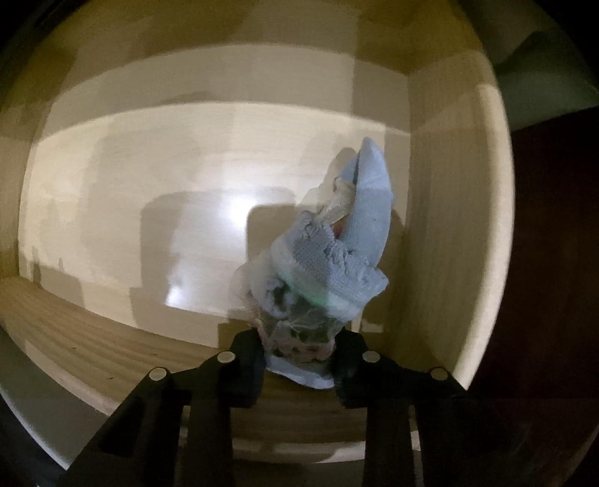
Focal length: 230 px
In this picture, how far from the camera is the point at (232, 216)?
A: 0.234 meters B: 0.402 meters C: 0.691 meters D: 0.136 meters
D
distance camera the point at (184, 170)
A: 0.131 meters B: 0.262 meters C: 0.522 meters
A
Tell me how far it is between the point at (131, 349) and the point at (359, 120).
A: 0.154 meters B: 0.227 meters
B
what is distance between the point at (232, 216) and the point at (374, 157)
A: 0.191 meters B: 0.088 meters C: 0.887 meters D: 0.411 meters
B
